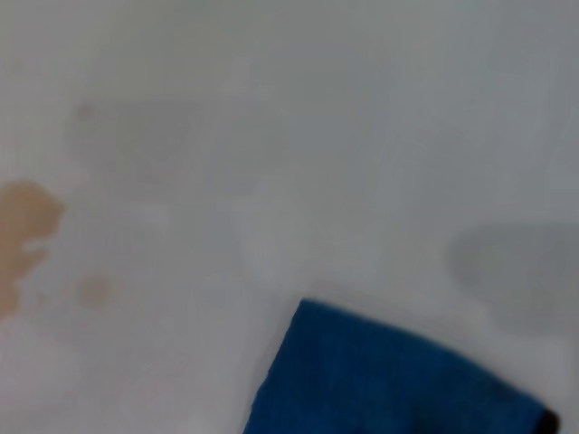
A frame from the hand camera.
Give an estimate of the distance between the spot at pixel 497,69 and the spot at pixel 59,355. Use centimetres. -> They're about 26.8 centimetres apart.
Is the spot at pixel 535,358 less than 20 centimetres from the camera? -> no
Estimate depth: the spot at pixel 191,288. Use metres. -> Somewhere near 0.270 metres.
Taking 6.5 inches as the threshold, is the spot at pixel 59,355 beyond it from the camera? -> yes
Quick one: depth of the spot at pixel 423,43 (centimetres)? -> Approximately 30.5 centimetres.
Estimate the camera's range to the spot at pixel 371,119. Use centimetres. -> I'd estimate 29.2 centimetres.
